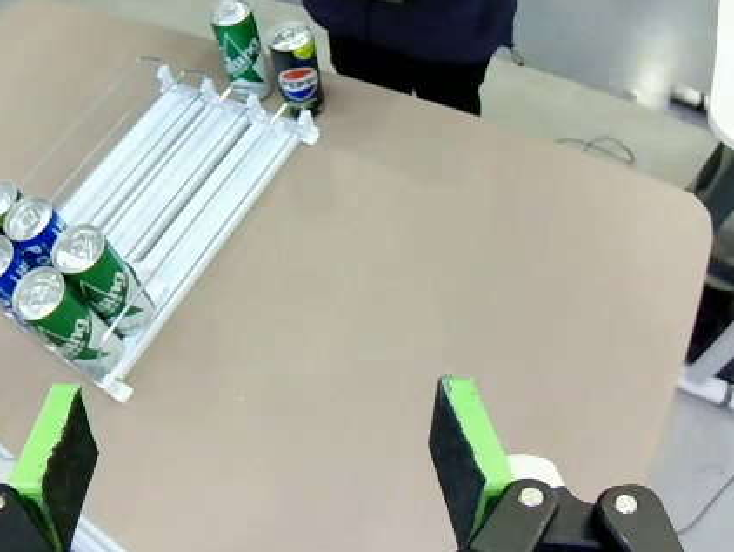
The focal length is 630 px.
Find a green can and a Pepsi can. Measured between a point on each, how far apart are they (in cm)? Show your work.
Green can: pixel (233, 21), depth ~ 70.7 cm
Pepsi can: pixel (293, 44), depth ~ 69.0 cm
Gap in the image plane ~ 7.4 cm
Depth gap = 70.7 - 69.0 = 1.7 cm
Straight-line distance = sqrt(gap in the image plane**2 + depth gap**2) = sqrt(7.4**2 + 1.7**2) = 7.6 cm
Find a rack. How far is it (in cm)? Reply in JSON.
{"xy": [188, 154], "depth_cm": 76.6}
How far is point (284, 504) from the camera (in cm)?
50.9
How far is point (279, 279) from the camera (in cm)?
64.4
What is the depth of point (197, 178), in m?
0.741
